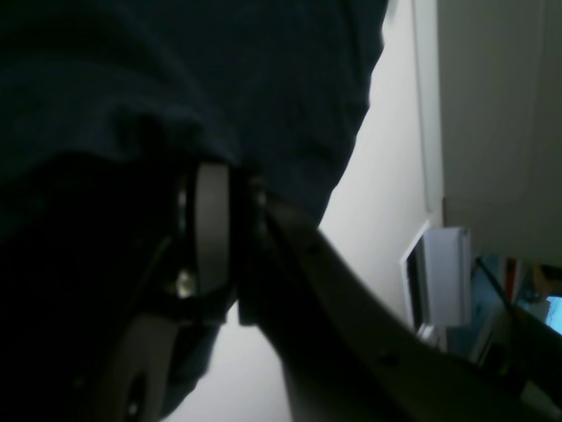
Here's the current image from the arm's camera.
Depth reading at pixel (418, 91)? -> The estimated depth of pixel (418, 91) from the camera is 0.471 m.
Which object, pixel (279, 399) or pixel (258, 204), has more distance to the camera? -> For pixel (279, 399) versus pixel (258, 204), the deeper object is pixel (279, 399).
Please give distance of pixel (11, 108) from pixel (258, 204). -> The Euclidean distance from pixel (11, 108) to pixel (258, 204) measures 0.096 m.
Give me the range from the camera to pixel (11, 108). -> From where the picture was taken, pixel (11, 108) is about 0.119 m away.
